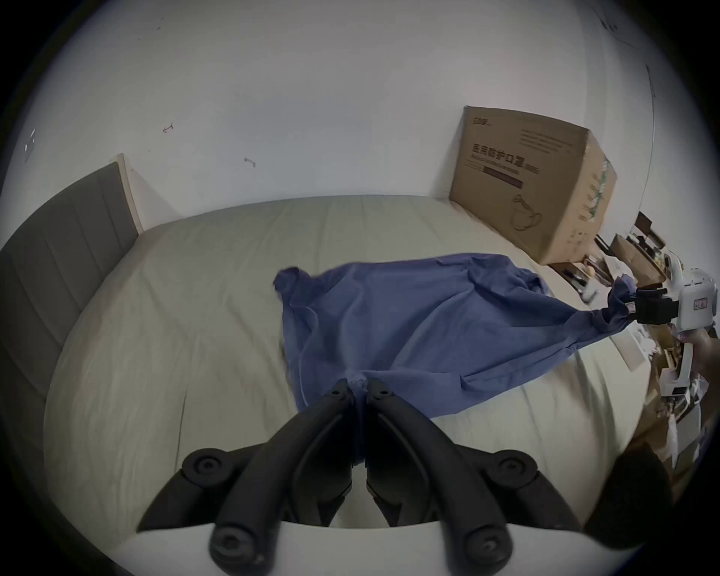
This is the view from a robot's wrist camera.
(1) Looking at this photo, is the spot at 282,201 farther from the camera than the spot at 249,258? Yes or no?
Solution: yes
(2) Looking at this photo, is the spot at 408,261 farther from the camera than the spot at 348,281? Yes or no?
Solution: yes
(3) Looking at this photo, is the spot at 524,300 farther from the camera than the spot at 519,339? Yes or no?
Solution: yes
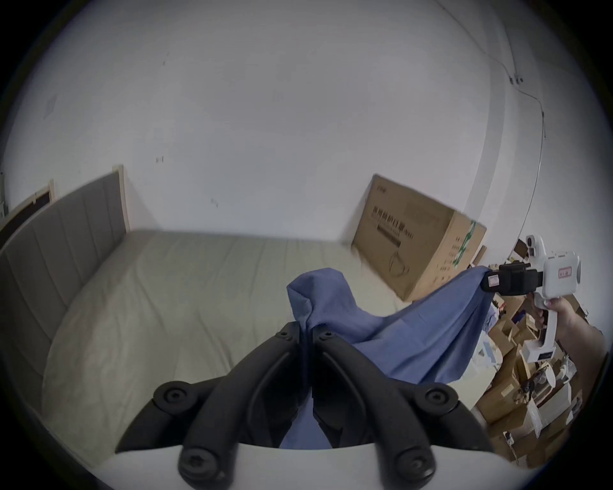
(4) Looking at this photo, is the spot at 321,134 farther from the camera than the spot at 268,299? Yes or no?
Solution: yes
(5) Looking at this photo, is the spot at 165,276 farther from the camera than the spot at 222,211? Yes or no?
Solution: no
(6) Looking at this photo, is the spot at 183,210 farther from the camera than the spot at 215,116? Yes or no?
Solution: yes
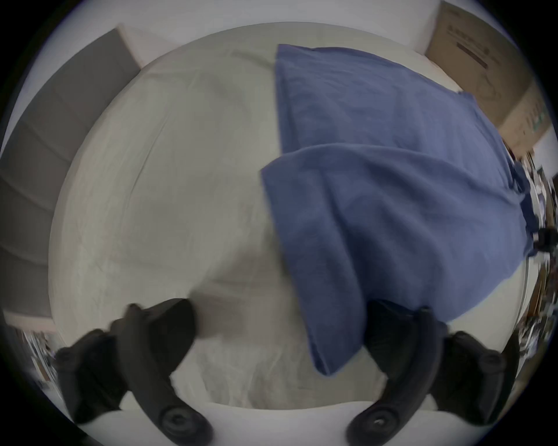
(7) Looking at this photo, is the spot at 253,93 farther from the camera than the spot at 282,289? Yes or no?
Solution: yes
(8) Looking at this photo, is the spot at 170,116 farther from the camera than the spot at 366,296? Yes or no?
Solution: yes
